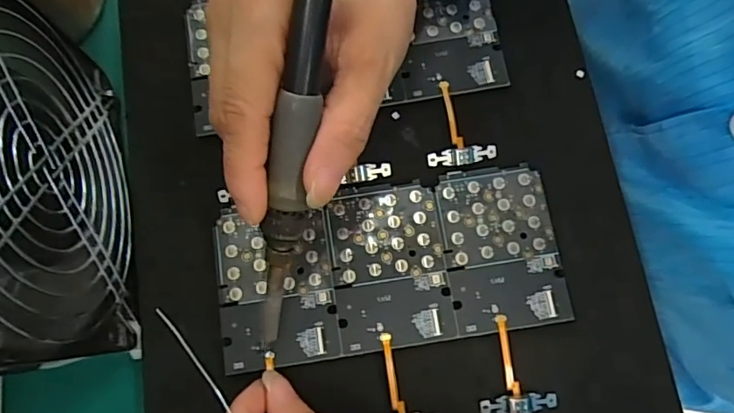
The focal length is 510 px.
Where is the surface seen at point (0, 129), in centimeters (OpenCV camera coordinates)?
(-13.1, -2.8, 18.4)

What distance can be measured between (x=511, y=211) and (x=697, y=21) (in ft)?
0.370

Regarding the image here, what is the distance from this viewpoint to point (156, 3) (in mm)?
290

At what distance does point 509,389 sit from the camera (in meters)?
0.241

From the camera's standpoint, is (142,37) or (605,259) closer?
(605,259)

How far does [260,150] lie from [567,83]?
0.179 meters

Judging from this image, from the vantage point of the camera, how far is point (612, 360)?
24.3cm

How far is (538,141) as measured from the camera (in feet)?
0.871

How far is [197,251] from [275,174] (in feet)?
0.300

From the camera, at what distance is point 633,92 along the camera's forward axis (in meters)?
0.267

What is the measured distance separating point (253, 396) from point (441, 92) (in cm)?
17.5

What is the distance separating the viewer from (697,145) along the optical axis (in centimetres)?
23.3

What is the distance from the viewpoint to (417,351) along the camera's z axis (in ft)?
0.801

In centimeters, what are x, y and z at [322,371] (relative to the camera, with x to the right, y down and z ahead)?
(-2.1, 7.8, 24.2)

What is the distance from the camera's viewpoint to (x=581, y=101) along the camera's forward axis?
0.277m

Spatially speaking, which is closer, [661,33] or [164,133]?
[661,33]

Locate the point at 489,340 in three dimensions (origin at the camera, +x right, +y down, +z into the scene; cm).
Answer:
(5.9, 6.4, 24.5)

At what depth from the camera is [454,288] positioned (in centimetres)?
25.0

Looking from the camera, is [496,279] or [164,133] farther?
[164,133]

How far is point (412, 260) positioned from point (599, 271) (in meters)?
0.092

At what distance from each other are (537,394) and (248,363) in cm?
13.7
